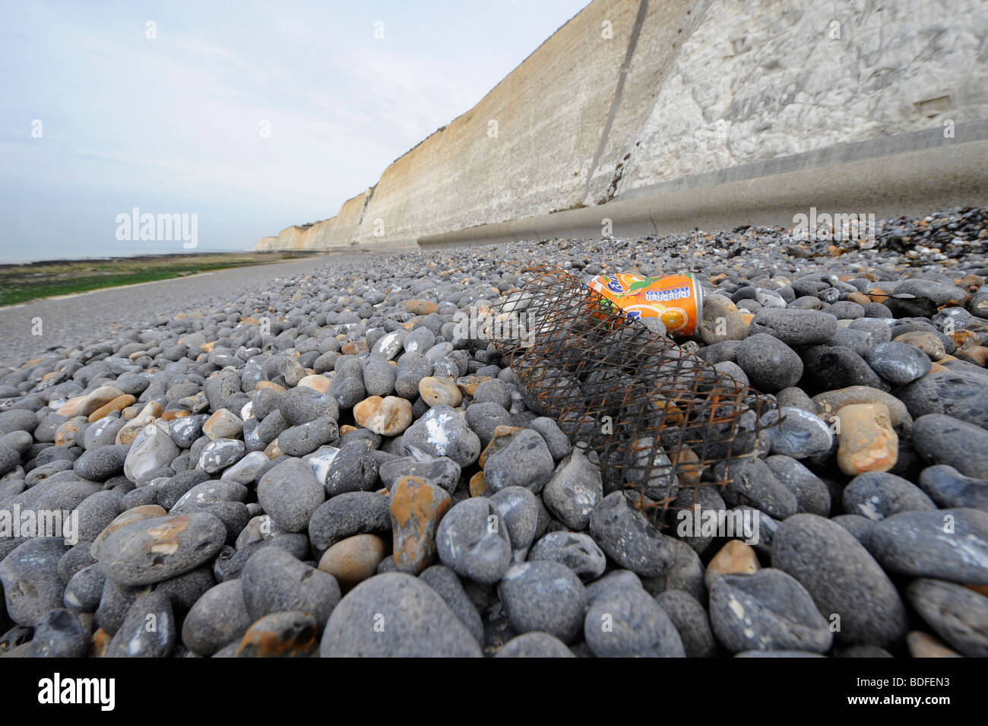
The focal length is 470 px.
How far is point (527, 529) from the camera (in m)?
0.27
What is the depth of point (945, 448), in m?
0.28
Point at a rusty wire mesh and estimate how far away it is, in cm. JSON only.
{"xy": [626, 391], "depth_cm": 31.2}
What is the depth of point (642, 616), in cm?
21.9
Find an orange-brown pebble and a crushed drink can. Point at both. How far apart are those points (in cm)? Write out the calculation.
Orange-brown pebble: at (280, 636), depth ≈ 21.6 cm
Crushed drink can: at (655, 299), depth ≈ 44.5 cm
Offset in the image plane ≈ 31.1 cm
Depth offset = 44.5 - 21.6 = 22.9 cm
Straight-line distance = sqrt(offset in the image plane^2 + depth offset^2) = sqrt(31.1^2 + 22.9^2) = 38.6 cm
